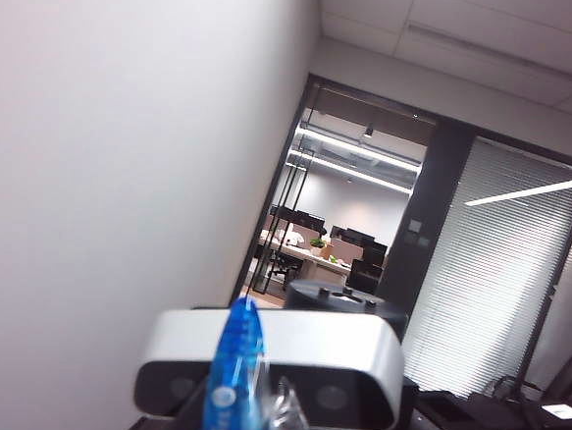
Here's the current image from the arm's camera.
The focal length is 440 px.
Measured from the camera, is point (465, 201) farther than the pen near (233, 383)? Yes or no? yes
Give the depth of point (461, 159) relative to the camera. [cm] About 290.7 cm from the camera.
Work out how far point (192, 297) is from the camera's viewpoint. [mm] I'd say 2094 mm.
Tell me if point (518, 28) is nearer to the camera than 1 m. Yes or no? no
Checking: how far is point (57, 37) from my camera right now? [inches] 31.7 in, roughly.
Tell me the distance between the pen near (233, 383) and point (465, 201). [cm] The distance is about 304.5 cm.
